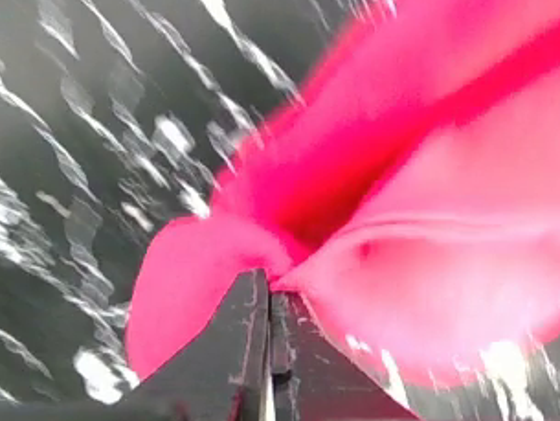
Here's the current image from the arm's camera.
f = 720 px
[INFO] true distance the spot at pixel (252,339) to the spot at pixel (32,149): 36.2 centimeters
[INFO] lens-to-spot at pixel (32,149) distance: 43.1 centimeters
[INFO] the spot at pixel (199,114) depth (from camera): 45.7 centimeters
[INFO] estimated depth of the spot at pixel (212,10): 47.8 centimeters
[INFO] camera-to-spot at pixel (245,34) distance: 47.8 centimeters
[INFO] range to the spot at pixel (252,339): 10.4 centimeters
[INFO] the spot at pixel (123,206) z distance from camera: 43.2 centimeters
